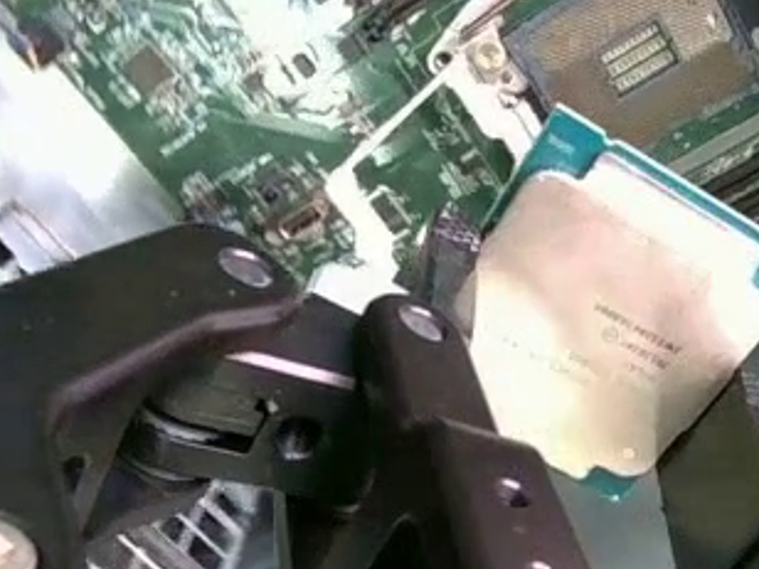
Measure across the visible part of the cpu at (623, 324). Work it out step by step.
Physical size ~ 4.3 cm
Endpoints: (487, 239), (720, 386)
Size in the image = sqrt((720 - 487)**2 + (386 - 239)**2) = 275 px
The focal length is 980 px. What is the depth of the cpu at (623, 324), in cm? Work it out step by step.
Distance = focal length * physical size / size in the image = 980 * 4.3 / 275 = 15.3 cm
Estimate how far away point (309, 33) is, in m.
0.27
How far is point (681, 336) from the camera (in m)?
0.14
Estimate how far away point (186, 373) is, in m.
0.10
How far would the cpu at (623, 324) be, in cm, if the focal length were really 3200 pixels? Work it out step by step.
Distance = focal length * physical size / size in the image = 3200 * 4.3 / 275 = 50.0 cm
